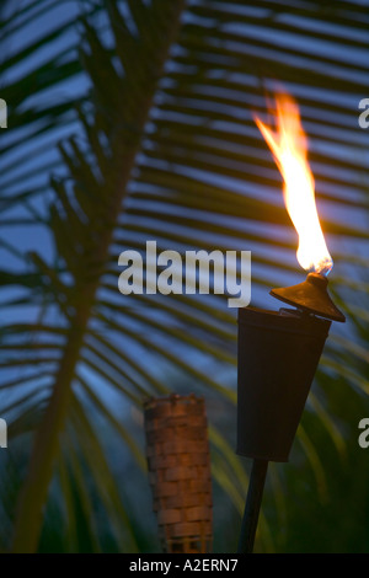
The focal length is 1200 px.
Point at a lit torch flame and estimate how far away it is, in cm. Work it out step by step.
Position in the image: (298, 183)
Endpoints: (278, 96), (320, 273)
Size in pixels = sqrt((320 - 278)^2 + (273 - 96)^2) = 182 px
Physical size ≈ 24.2 cm
Depth = focal length * physical size / size in pixels = 1200 * 24.2 / 182 = 159.6 cm
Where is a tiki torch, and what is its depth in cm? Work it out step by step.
Position in the image: (282, 331)
Endpoints: (249, 552), (297, 106)
Size in pixels = sqrt((297 - 249)^2 + (552 - 106)^2) = 449 px
Physical size ≈ 50.9 cm
Depth = focal length * physical size / size in pixels = 1200 * 50.9 / 449 = 136.0 cm
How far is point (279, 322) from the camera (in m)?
1.345
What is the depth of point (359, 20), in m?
2.245
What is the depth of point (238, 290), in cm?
224.4
